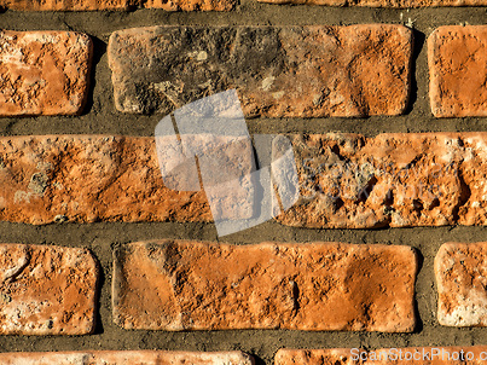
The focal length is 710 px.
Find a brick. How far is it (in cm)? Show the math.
Pixel: (265, 68)
Endpoints: (110, 65), (407, 70)
Apparent span = sqrt((407 - 110)**2 + (70 - 65)**2) = 297 px
Real span ~ 21.6 cm
Depth = focal length * real span / apparent span = 710 * 21.6 / 297 = 51.6 cm
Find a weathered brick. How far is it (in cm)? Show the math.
Pixel: (265, 287)
Endpoints: (112, 287), (412, 287)
Apparent span = 412 - 112 = 300 px
Real span ~ 21.8 cm
Depth = focal length * real span / apparent span = 710 * 21.8 / 300 = 51.6 cm
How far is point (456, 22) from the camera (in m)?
0.53
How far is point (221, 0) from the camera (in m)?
0.53
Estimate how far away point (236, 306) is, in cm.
51.9
